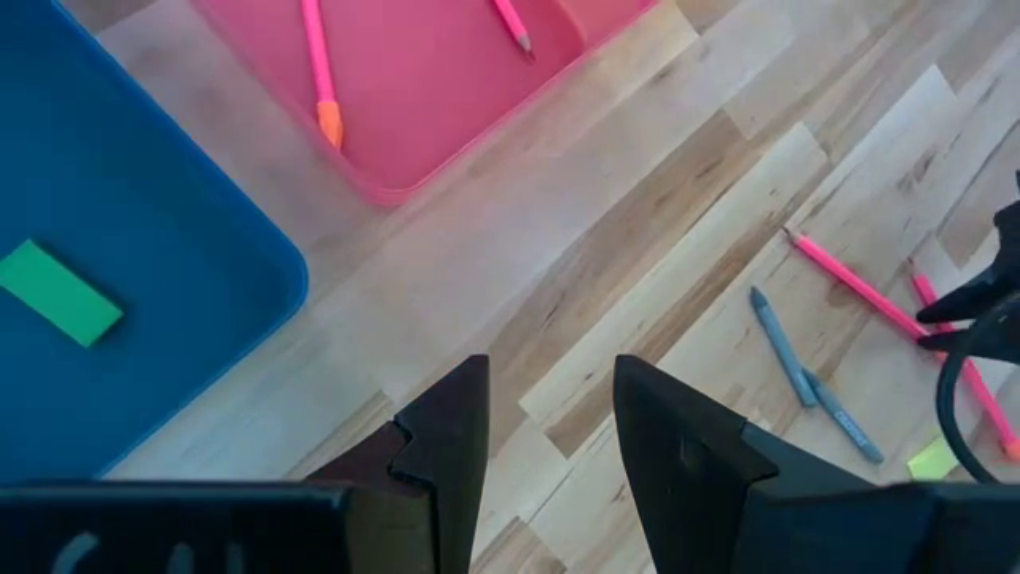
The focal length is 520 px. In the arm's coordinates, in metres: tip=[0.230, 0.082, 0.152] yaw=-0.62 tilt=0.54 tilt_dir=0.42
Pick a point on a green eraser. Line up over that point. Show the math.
Green eraser: pixel (59, 294)
Spot straight below the gripper: (440, 362)
Error right in the image: about -0.165 m
Error up in the image: about 0.030 m
Image right, in the arm's axes = (cos(yaw), sin(yaw)) = (cos(-0.62), sin(-0.62)) = (0.814, -0.581)
Image up, in the arm's axes = (-sin(yaw), cos(yaw)) = (0.581, 0.814)
Move = error right * image right + error up * image up = -0.165 * (0.814, -0.581) + 0.030 * (0.581, 0.814) = (-0.117, 0.120) m
Goal = tip + move = (0.230, 0.082) + (-0.117, 0.120) = (0.113, 0.202) m
Distance to move = sqrt((-0.117)^2 + 0.120^2) = 0.168 m
Lined up before moving (within 0.02 m)? 0.168 >= 0.02, so no
